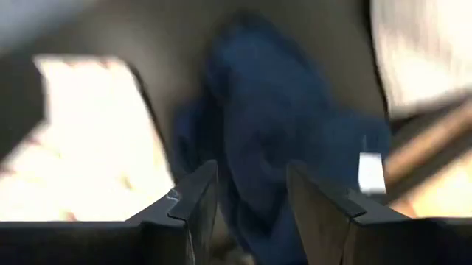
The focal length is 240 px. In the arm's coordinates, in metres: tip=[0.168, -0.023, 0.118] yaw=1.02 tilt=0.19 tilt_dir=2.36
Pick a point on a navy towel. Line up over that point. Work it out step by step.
Navy towel: pixel (266, 120)
Where the gripper would land: (242, 133)
Error right in the image ≈ 0.021 m
Error up in the image ≈ 0.012 m
Image right, in the arm's axes = (cos(yaw), sin(yaw)) = (cos(1.02), sin(1.02)) = (0.523, 0.852)
Image up, in the arm's axes = (-sin(yaw), cos(yaw)) = (-0.852, 0.523)
Move = error right × image right + error up × image up = 0.021 × (0.523, 0.852) + 0.012 × (-0.852, 0.523) = (0.001, 0.024) m
New position = tip + move = (0.168, -0.023) + (0.001, 0.024) = (0.169, 0.001) m
Distance to move = √(0.001² + 0.024²) = 0.024 m
Lined up already (within 0.02 m)? 0.024 ≥ 0.02, so no
